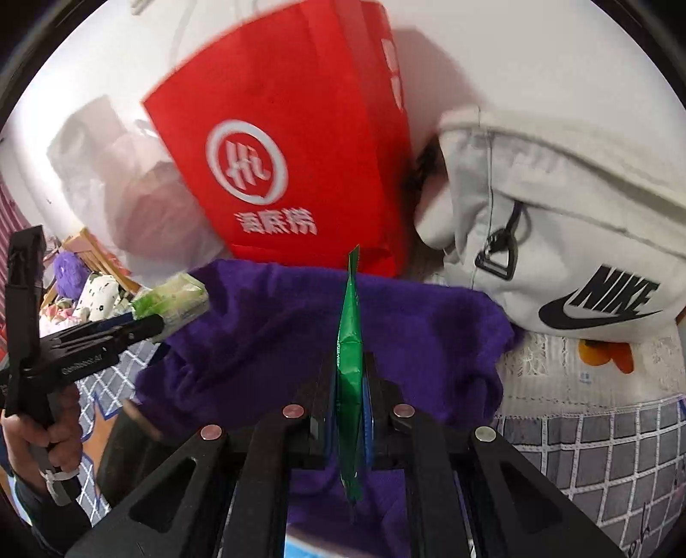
Question: More than 17 cm between the camera and the flat green sachet seen at column 350, row 344? Return a boolean.
Answer: false

Question: the depth at the red bag seen at column 292, row 150? Use centimetres.
Answer: 17.5 cm

Question: How much distance separates the camera from the towel seen at column 279, row 335? Use centimetres.
Answer: 26.0 cm

Question: How far does the camera sit from point column 140, row 421? Use centimetres.
Answer: 16.3 cm

Question: Please compare the cream Nike bag seen at column 558, row 223 and point column 280, row 441 and say which is nearer to the camera.
Answer: point column 280, row 441

Question: Give me the range from the camera to point column 454, row 360. Use centimetres.
Answer: 19.0 cm

Question: What is the distance between the camera and point column 519, row 216? Use centimetres.
Answer: 15.3 cm

